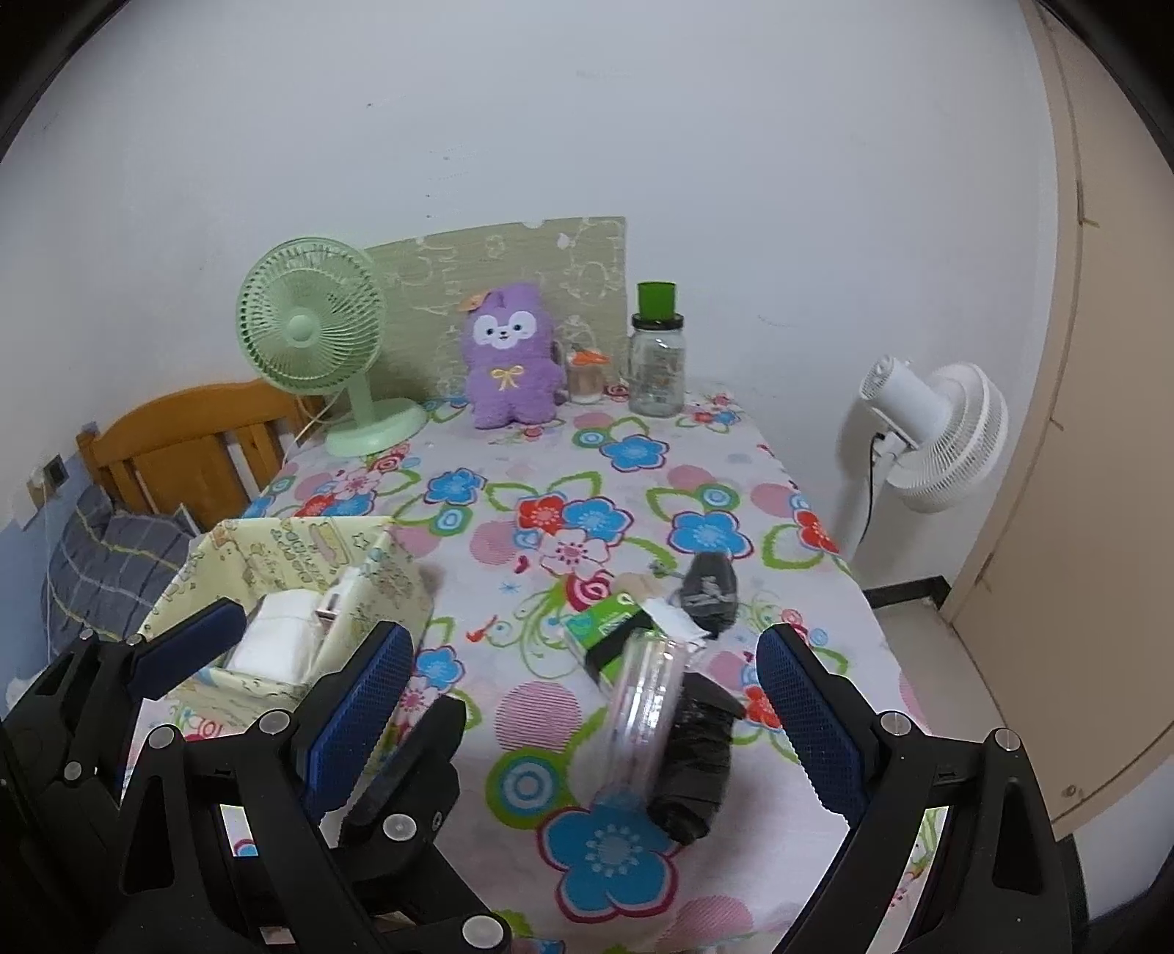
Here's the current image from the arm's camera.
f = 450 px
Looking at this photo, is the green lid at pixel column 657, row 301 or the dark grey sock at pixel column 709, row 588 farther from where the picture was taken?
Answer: The green lid
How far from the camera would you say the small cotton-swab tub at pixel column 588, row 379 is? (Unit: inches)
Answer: ~26.2 in
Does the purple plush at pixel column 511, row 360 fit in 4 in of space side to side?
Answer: No
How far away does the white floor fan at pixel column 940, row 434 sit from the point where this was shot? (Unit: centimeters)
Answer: ~57.5 cm
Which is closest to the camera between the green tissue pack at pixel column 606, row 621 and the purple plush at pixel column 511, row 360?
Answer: The green tissue pack
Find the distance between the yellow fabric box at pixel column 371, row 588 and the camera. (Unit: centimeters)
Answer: ~26.1 cm
